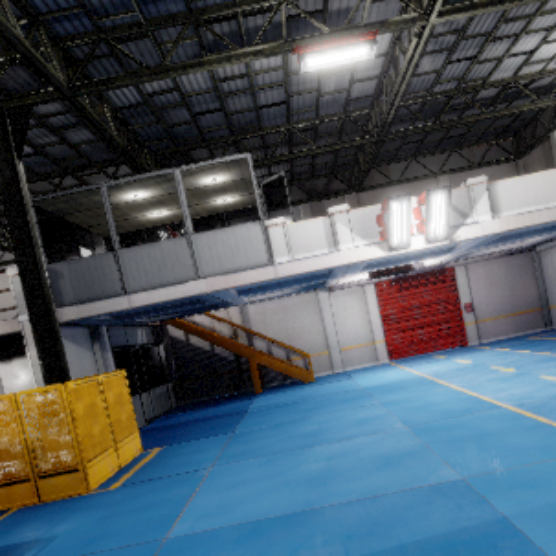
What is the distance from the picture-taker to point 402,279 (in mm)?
27486

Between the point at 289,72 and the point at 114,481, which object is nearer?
the point at 114,481

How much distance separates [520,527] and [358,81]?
15.1 metres

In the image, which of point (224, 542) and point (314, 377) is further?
point (314, 377)

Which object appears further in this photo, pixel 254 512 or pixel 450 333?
pixel 450 333

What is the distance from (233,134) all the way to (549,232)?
1086 cm

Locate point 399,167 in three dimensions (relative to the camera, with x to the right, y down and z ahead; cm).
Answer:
(566, -491, 2807)

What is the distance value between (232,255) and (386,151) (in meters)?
12.7

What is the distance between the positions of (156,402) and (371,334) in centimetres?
1032

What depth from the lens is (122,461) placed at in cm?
1367

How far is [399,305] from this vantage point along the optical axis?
27532 mm

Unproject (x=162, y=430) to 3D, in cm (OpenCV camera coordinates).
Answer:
(-381, 511, 1905)

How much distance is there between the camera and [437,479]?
24.6 feet

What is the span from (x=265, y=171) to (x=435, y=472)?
19.5 meters

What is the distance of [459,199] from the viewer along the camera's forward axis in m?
16.0

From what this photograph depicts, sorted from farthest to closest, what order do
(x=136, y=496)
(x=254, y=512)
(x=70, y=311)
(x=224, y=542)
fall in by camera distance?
(x=70, y=311), (x=136, y=496), (x=254, y=512), (x=224, y=542)

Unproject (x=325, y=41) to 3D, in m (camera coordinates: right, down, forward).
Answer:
(1.00, -4.71, 12.80)

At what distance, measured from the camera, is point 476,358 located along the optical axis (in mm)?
21128

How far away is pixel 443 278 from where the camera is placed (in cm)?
2757

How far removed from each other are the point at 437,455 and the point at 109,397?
837 centimetres

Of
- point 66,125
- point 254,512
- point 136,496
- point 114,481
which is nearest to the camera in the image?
point 254,512

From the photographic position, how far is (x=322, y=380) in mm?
24888

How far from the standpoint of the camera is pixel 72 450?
37.8 ft
